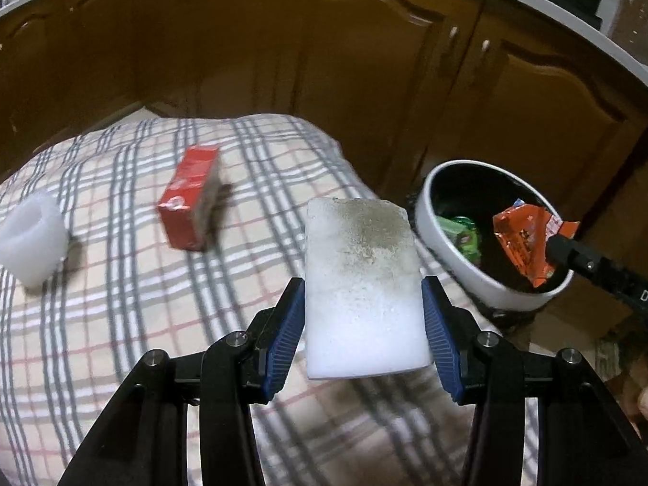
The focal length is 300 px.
- the white foam block at (x=363, y=303) grip opening: 4.5 cm
- the white foam block at (x=363, y=303) camera range: 10.6 cm
- camera range to the red carton at (x=188, y=199): 18.7 cm
